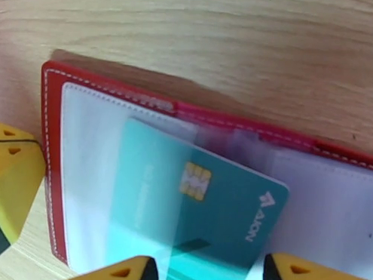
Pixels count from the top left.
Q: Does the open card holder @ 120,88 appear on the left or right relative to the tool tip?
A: Left
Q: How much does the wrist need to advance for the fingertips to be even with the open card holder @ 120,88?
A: ~3.5cm
